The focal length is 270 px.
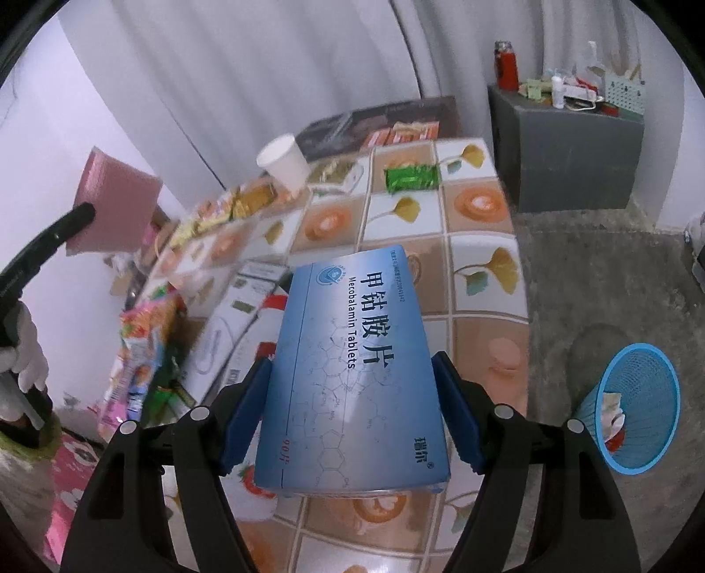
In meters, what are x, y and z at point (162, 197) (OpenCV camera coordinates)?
(-0.903, -0.452, 1.020)

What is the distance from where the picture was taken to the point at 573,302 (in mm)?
578

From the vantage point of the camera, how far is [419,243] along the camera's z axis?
275 mm

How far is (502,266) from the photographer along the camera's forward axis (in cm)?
22.9

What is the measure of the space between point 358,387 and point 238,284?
0.25 m

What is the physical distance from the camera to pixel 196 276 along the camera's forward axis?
41.2 centimetres

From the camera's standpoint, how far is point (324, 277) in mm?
146

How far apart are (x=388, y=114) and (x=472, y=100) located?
0.36 metres

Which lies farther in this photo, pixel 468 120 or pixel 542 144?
pixel 468 120

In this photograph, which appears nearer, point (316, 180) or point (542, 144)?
point (316, 180)

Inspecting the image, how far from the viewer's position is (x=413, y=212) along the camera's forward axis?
1.006 ft

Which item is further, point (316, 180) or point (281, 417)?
point (316, 180)

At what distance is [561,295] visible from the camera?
1.984 feet

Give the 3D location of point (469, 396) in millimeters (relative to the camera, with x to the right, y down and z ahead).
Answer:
(40, 35, 79)

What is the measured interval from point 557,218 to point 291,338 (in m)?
1.03

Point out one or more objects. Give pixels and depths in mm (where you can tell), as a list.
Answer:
- blue mesh bin (635, 406)
- blue tablet box (353, 370): 101 mm

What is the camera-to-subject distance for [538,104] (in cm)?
51.2

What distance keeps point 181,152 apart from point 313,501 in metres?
1.43
